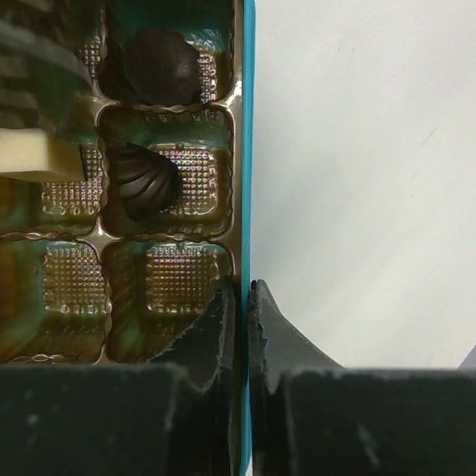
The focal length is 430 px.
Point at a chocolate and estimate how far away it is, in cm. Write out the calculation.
Pixel: (161, 59)
Edges: (159, 28), (164, 104)
Size in the image = √((164 - 159)² + (104 - 28)²) = 76 px
True size ≈ 2.7 cm
Distance from the camera = focal length · true size / size in the image = 430 · 2.7 / 76 = 15.3 cm
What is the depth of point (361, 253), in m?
0.296
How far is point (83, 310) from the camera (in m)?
0.179
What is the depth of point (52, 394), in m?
0.033
